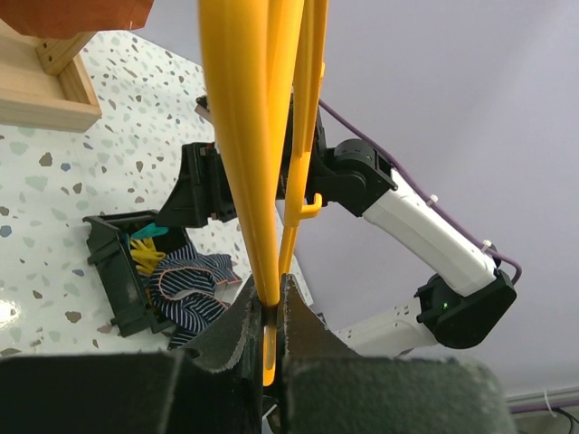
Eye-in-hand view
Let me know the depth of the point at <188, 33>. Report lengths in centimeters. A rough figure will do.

about 83 cm

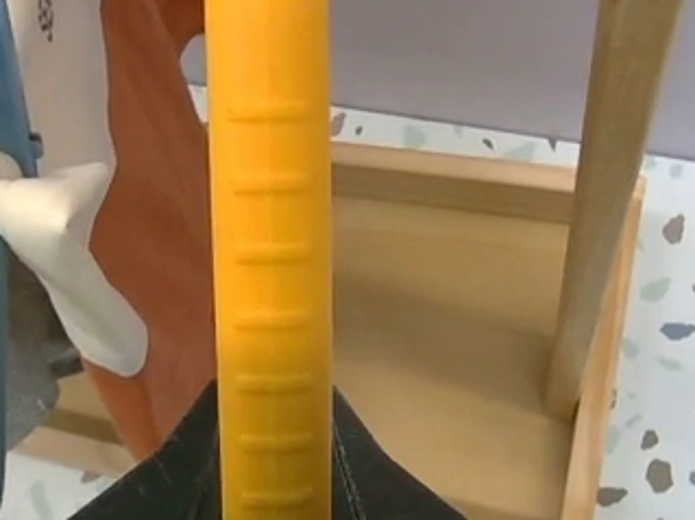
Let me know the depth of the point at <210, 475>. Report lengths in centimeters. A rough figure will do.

about 10 cm

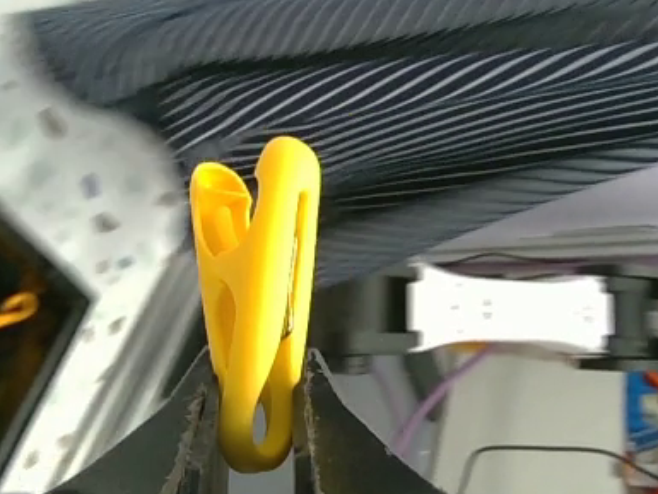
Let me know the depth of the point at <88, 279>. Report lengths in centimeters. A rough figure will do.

about 41 cm

